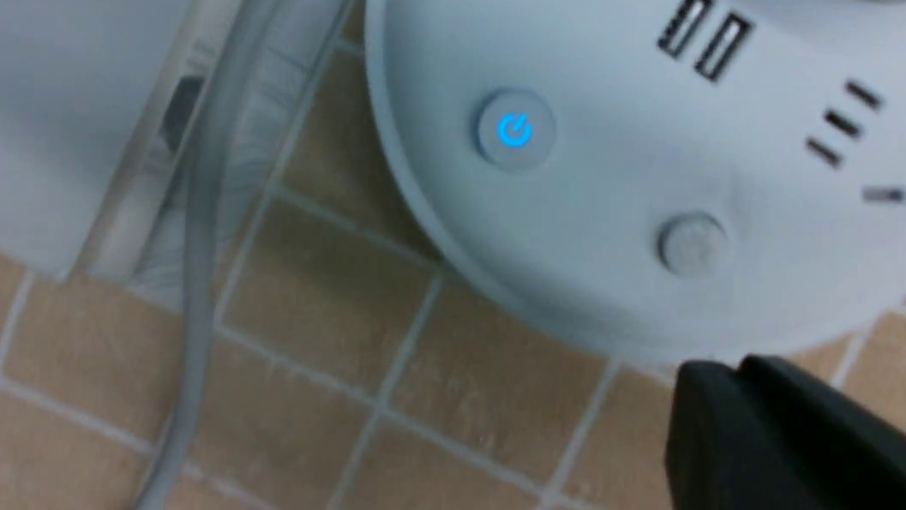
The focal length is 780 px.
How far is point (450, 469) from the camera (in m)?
0.194
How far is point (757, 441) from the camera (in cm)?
8.3
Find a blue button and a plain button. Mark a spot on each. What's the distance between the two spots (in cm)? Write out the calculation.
Blue button: pixel (513, 130), depth ≈ 15.2 cm
Plain button: pixel (692, 242), depth ≈ 15.3 cm
Difference across the image ≈ 4.1 cm
Depth difference = 15.3 - 15.2 = 0.1 cm
Distance = √(difference across the image² + depth difference²) = √(4.1² + 0.1²) = 4.1 cm
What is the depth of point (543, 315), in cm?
16.2
